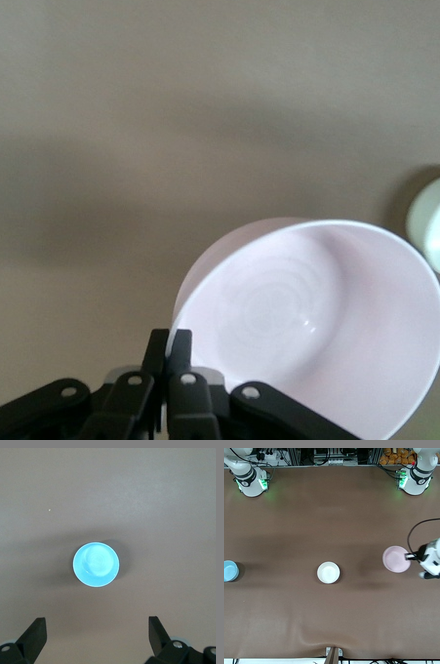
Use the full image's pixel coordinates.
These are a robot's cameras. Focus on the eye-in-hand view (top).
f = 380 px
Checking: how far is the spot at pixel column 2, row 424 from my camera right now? Around 9.0 centimetres.
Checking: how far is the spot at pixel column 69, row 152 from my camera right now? Around 32.1 centimetres.
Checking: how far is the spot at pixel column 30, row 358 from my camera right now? Around 38.2 centimetres.
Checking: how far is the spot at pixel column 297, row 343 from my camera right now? Around 21.0 centimetres.
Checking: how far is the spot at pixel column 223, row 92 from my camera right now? Around 33.7 centimetres.
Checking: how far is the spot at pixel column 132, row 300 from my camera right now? Around 38.8 centimetres.
